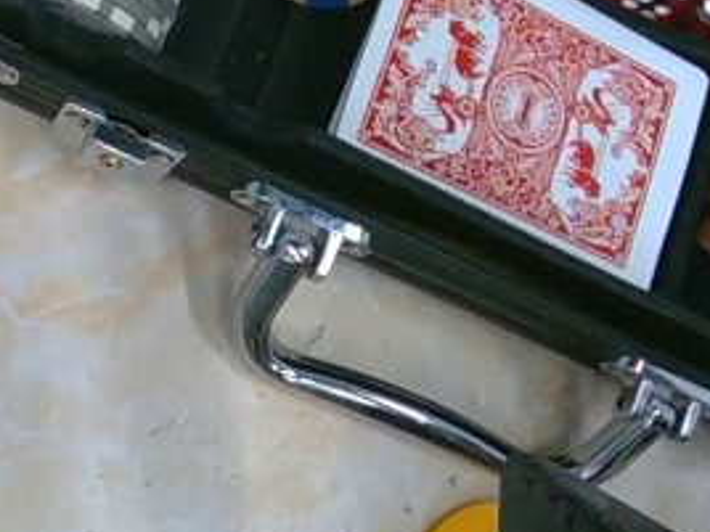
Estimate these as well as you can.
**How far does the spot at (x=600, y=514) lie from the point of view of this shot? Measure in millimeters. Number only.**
124

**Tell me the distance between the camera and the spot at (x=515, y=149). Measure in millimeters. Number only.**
290

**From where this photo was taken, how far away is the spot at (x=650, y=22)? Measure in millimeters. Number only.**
324

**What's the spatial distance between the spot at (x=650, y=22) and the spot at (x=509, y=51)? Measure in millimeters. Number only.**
51

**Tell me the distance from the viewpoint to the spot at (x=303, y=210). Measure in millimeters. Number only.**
262

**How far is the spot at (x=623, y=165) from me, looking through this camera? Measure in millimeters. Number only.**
303

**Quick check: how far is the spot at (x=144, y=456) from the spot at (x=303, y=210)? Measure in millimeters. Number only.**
71

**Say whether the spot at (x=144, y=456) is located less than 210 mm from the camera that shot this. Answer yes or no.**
No.

